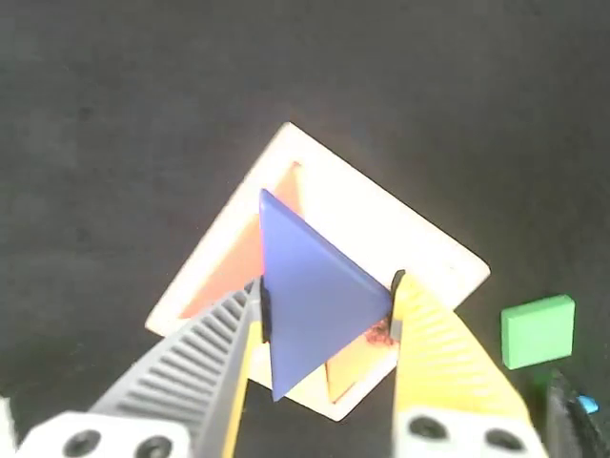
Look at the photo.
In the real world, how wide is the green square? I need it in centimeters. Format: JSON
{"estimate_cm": 4}
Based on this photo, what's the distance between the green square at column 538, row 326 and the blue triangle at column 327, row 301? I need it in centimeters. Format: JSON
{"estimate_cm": 15}
